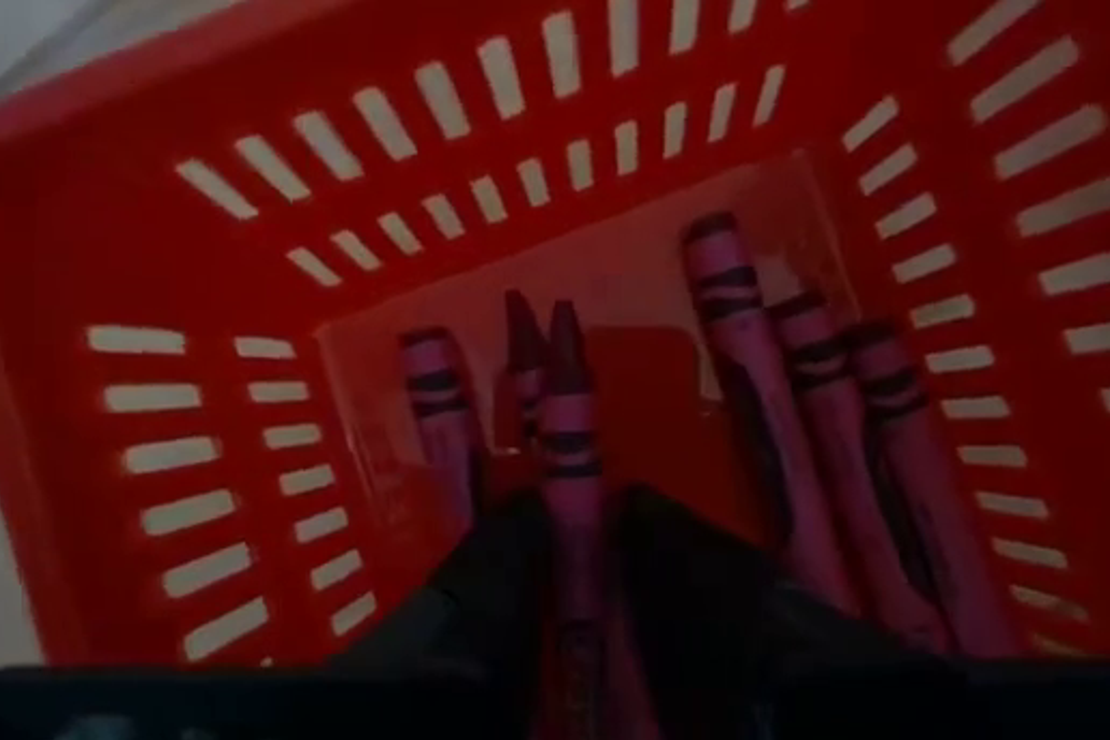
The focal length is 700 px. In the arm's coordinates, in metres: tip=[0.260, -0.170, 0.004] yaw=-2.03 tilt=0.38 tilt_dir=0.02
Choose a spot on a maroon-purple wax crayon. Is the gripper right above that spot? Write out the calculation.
Maroon-purple wax crayon: pixel (575, 439)
Spot straight below the gripper: (590, 515)
Offset right in the image ≈ -0.001 m
Offset up in the image ≈ 0.013 m
Image right, in the arm's axes = (cos(yaw), sin(yaw)) = (cos(-2.03), sin(-2.03)) = (-0.443, -0.896)
Image up, in the arm's axes = (-sin(yaw), cos(yaw)) = (0.896, -0.443)
Move = offset right * image right + offset up * image up = -0.001 * (-0.443, -0.896) + 0.013 * (0.896, -0.443) = (0.012, -0.005) m
New position = tip + move = (0.260, -0.170) + (0.012, -0.005) = (0.272, -0.175) m
Distance to move = sqrt(0.012^2 + (-0.005)^2) = 0.013 m
Lined up (within 0.02 m)? 0.013 < 0.02, so yes
